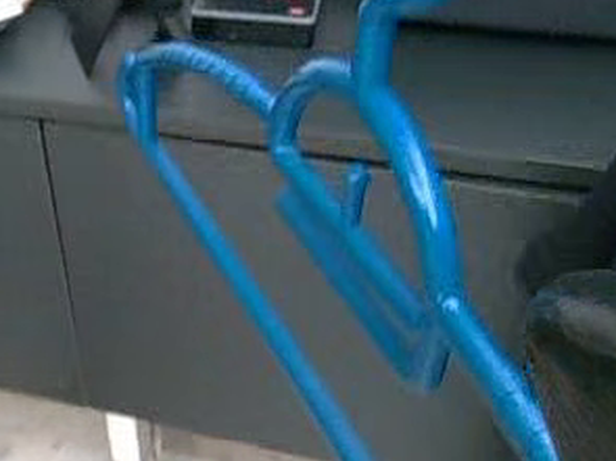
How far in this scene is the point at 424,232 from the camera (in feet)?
0.583

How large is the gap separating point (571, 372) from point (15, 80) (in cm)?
55.7

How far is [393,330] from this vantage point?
0.207 metres

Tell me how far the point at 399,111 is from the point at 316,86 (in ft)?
0.104

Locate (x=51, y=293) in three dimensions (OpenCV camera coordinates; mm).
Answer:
(-215, 52, 691)

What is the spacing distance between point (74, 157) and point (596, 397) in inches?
21.31

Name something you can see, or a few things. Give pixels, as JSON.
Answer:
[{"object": "blue hanger", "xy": [360, 253]}]

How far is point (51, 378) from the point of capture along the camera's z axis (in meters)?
0.773

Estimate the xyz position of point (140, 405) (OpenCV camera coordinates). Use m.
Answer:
(-0.156, 0.164, 0.774)

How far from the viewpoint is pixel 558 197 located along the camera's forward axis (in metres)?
0.537

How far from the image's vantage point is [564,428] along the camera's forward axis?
98mm

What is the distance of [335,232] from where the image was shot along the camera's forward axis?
222 millimetres

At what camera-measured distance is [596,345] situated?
9.0cm

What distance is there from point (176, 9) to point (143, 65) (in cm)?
37.1

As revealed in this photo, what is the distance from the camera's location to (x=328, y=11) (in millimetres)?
680
